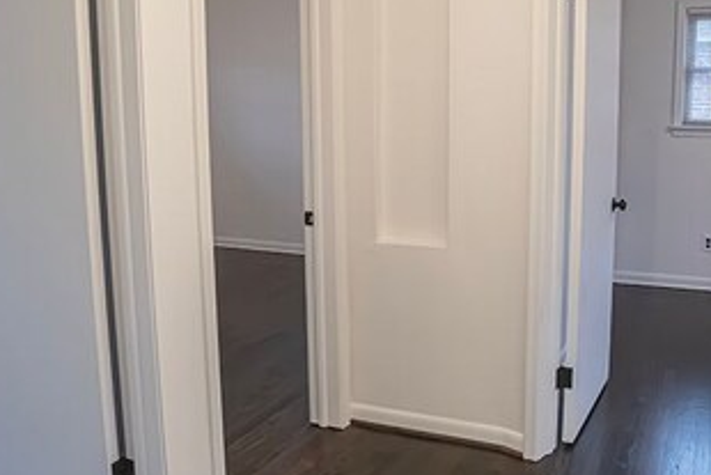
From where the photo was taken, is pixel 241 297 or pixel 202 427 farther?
pixel 241 297

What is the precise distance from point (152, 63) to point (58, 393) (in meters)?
1.01

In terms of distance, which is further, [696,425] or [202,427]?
[696,425]

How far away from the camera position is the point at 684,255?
476cm

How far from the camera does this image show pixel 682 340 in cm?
378

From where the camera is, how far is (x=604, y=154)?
2813 millimetres

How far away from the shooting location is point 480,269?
2620mm

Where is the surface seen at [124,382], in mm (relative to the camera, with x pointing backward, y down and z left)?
(-2093, 414, 655)

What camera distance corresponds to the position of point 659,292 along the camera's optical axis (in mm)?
4740

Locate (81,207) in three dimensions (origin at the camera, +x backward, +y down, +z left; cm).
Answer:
(-195, -9, 74)

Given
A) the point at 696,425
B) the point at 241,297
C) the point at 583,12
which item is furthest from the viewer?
the point at 241,297

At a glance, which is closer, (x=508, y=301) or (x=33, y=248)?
(x=33, y=248)

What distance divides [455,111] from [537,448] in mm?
1369

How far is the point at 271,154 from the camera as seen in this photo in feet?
20.4

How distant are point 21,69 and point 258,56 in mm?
4318

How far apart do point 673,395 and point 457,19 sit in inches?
81.5

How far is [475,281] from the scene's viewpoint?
264cm

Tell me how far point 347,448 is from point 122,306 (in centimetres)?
123

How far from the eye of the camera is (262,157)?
20.6ft

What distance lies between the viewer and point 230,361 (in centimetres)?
386

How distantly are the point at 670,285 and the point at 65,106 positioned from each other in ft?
14.4

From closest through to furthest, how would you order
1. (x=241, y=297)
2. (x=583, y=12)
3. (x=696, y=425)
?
(x=583, y=12) < (x=696, y=425) < (x=241, y=297)

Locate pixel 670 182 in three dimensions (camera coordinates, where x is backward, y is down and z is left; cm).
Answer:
(-473, -42, -241)
